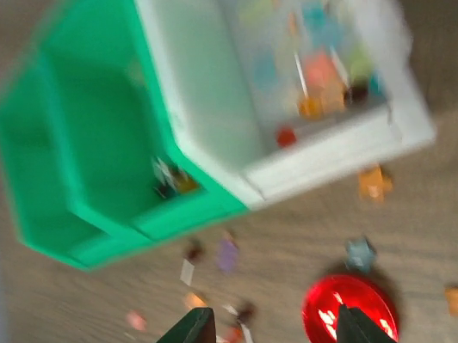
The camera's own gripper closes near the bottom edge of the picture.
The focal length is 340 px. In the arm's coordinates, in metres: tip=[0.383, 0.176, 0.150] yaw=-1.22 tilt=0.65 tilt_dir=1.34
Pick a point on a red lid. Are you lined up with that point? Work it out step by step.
Red lid: at (341, 288)
Where the gripper would land if lowered straight down: (391, 243)
Error right in the picture ≈ -0.032 m
Error up in the picture ≈ -0.035 m
Picture right, in the arm's axes = (cos(yaw), sin(yaw)) = (cos(-1.22), sin(-1.22)) = (0.344, -0.939)
Picture up, in the arm's axes = (-sin(yaw), cos(yaw)) = (0.939, 0.344)
Move = error right * picture right + error up * picture up = -0.032 * (0.344, -0.939) + (-0.035) * (0.939, 0.344) = (-0.044, 0.018) m
New position = tip + move = (0.383, 0.176) + (-0.044, 0.018) = (0.339, 0.194) m
Distance to move = sqrt((-0.044)^2 + 0.018^2) = 0.048 m
Lined up (within 0.02 m)? 0.048 >= 0.02, so no
